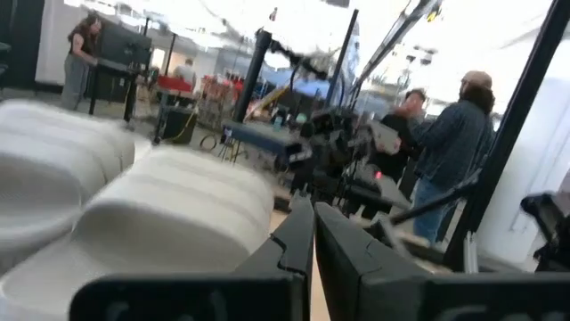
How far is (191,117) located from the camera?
415.5cm

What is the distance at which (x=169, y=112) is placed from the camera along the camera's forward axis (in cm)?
398.9

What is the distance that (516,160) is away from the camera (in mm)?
3412

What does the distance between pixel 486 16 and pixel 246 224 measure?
14.190 feet

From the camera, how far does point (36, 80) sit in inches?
141.43

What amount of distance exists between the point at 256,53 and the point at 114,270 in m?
1.191

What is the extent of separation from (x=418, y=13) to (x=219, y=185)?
13.192 ft

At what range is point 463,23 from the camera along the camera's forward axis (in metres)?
3.480

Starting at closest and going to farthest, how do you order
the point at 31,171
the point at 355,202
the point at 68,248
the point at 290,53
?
the point at 68,248, the point at 31,171, the point at 355,202, the point at 290,53

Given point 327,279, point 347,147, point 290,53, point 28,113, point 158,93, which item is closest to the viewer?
point 327,279

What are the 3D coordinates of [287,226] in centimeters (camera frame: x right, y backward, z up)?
(0.0, -8.2, -1.8)

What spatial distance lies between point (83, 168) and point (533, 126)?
4390 mm

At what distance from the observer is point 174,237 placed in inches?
6.01

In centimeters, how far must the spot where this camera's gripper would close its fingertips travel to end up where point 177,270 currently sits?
9.2

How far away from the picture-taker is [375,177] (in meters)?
1.307

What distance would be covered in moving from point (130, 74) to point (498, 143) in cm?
411.4

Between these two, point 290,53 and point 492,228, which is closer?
point 290,53

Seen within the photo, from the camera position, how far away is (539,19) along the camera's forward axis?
123.20 inches

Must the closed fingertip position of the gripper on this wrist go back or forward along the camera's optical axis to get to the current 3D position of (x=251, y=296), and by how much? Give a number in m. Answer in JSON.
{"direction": "back", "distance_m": 0.075}

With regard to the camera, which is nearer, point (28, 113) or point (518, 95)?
point (28, 113)

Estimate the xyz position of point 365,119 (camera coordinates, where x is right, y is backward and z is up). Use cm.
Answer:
(15.3, -56.7, 8.7)

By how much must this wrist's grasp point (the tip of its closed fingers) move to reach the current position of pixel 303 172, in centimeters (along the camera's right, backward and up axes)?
(2.2, -49.3, 0.0)

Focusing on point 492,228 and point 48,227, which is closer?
point 48,227

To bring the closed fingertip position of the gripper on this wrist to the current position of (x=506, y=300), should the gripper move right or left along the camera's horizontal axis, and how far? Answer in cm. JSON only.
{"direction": "right", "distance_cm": 1.7}

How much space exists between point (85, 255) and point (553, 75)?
4559 mm

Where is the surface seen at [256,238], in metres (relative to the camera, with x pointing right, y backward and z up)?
(-0.019, -0.169, -0.044)

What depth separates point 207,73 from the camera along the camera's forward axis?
13.498 ft
